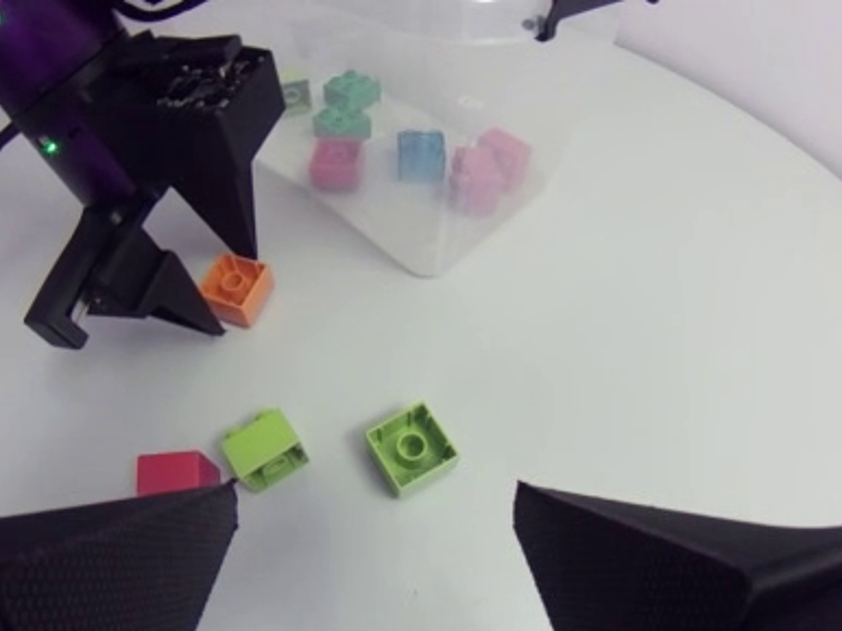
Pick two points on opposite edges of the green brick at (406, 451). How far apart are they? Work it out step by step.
Physical size ≈ 3.3 cm
Edge pixels: (379, 468), (441, 431)
Apparent size = √((441 − 379)² + (468 − 431)²) = 72 px
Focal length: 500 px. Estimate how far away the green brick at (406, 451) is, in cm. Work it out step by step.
Depth = focal length × physical size / apparent size = 500 × 3.3 / 72 = 22.9 cm
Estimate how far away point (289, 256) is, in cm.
29.7
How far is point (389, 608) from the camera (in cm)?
20.4
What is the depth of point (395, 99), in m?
0.185
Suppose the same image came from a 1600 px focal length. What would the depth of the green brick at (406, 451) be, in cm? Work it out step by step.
Depth = focal length × physical size / apparent size = 1600 × 3.3 / 72 = 73.3 cm
